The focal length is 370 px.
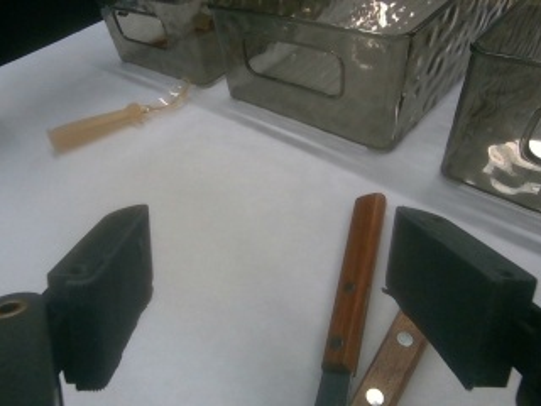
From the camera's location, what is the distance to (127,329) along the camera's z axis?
0.077 metres

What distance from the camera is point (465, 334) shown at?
7.4cm

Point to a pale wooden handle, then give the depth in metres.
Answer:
(105, 126), 0.303 metres

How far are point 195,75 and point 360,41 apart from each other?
0.177 metres

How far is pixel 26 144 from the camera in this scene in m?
0.306

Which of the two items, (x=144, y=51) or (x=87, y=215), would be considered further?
(x=144, y=51)

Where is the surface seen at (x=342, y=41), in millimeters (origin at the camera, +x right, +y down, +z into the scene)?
(40, -90, 210)

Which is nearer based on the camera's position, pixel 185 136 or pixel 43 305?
pixel 43 305

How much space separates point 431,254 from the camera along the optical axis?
8.4cm

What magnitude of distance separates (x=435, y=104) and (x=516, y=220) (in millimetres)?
105

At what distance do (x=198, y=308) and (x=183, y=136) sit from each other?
0.501 ft

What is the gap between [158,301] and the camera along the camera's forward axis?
0.187 m

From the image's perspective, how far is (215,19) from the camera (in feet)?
0.871

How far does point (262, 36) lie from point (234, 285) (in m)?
0.165

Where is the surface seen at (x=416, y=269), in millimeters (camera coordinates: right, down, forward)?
(34, 16, 90)

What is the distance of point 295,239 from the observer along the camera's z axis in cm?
20.6

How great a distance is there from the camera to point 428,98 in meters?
0.254

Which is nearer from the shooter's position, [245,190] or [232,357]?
[232,357]
